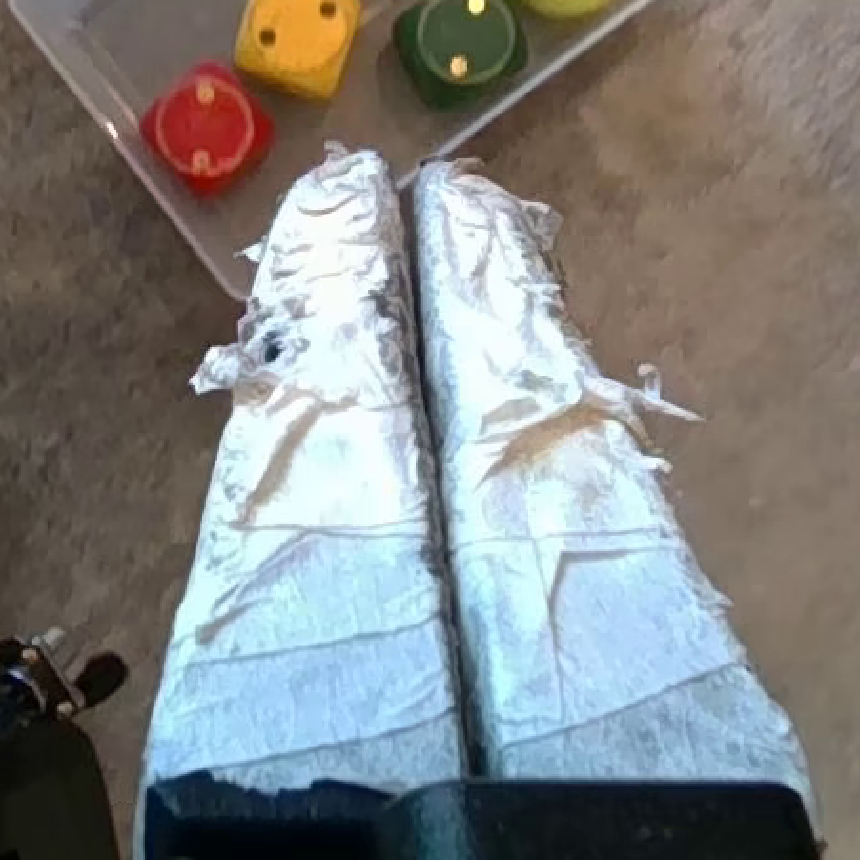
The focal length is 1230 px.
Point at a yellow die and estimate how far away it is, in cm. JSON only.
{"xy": [304, 10], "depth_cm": 56.6}
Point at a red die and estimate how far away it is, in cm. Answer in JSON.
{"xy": [203, 124], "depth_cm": 57.0}
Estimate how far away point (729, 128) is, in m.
0.618
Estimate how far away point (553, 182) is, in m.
0.620
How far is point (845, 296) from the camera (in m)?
0.620
